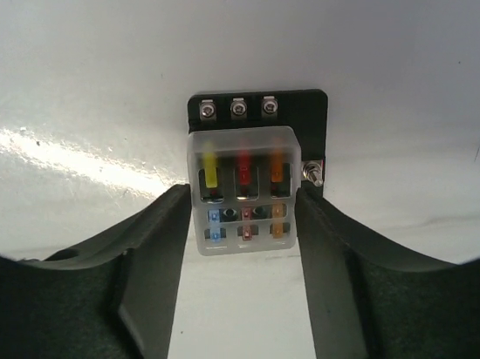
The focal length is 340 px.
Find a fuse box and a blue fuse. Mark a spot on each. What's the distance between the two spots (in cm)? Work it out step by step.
Fuse box: at (243, 169), depth: about 15.2 cm
Blue fuse: at (213, 213), depth: about 15.8 cm
Offset in the image plane: about 2.5 cm
Depth offset = 15.8 - 15.2 = 0.6 cm
Total distance = sqrt(offset in the image plane^2 + depth offset^2) = sqrt(2.5^2 + 0.6^2) = 2.6 cm
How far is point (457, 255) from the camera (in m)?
0.220
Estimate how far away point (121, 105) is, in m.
0.169
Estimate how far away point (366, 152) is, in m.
0.188
